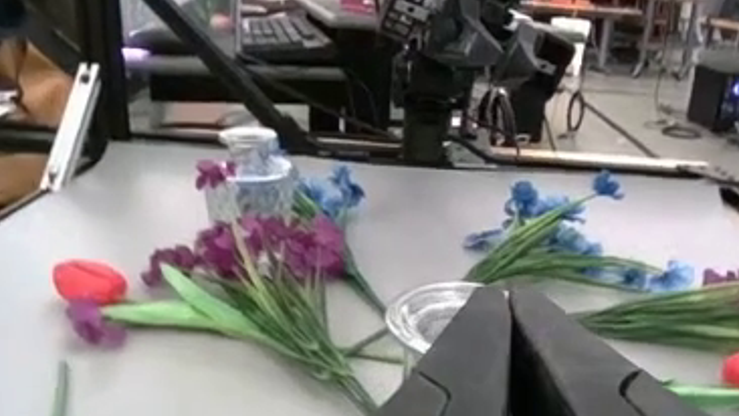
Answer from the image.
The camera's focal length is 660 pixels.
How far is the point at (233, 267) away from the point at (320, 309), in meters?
0.070 meters
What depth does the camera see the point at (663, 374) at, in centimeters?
Its depth is about 39.8 centimeters.
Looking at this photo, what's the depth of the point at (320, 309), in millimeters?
442 millimeters.
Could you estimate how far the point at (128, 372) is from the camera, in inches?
About 15.5 inches from the camera.
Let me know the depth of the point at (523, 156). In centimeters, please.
It's about 80.6 centimeters away.
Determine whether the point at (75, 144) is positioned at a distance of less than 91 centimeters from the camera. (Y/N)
Y
